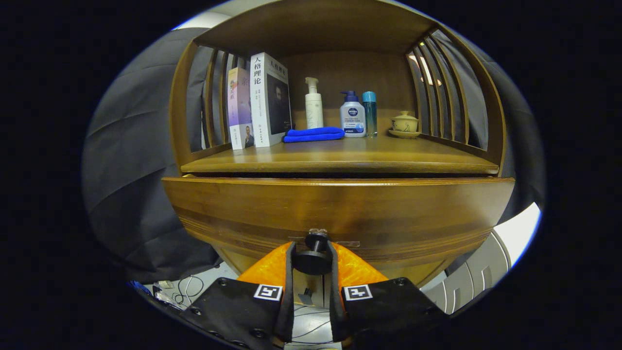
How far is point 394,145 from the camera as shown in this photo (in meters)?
0.254

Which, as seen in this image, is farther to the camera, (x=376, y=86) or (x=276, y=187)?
(x=376, y=86)

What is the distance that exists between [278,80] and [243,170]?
1.012 ft

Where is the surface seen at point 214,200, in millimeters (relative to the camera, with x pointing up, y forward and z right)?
(-27, 170, -127)

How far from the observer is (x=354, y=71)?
14.97 inches

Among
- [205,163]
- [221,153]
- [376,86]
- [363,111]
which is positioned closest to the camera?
[205,163]

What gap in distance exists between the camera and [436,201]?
11.9cm

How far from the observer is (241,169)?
18.9cm

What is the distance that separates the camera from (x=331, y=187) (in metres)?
0.132

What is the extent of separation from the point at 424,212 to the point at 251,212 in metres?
0.179

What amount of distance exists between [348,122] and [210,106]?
13.23 inches

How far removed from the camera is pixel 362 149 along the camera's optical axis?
0.215 metres

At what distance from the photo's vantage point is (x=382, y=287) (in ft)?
0.210

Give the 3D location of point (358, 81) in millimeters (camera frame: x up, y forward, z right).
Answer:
(361, 393, 137)

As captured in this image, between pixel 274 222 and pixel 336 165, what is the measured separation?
0.094 m

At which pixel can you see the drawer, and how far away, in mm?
(339,214), 141 mm

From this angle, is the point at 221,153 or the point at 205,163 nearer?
the point at 205,163

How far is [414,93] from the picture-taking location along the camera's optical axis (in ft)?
1.163
